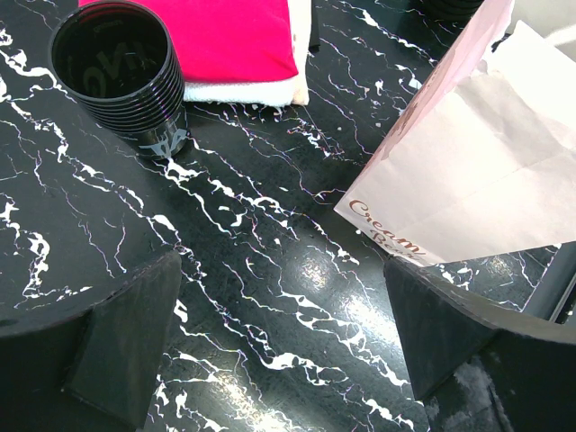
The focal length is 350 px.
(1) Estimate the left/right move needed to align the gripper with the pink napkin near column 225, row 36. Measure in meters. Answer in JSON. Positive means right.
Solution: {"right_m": -0.068}
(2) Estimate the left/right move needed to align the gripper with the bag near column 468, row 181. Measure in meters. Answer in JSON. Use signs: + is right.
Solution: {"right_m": 0.110}
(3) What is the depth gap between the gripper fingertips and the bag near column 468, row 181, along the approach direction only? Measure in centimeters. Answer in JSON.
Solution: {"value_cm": 7.4}
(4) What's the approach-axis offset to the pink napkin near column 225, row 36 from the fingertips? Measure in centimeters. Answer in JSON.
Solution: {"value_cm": 30.3}
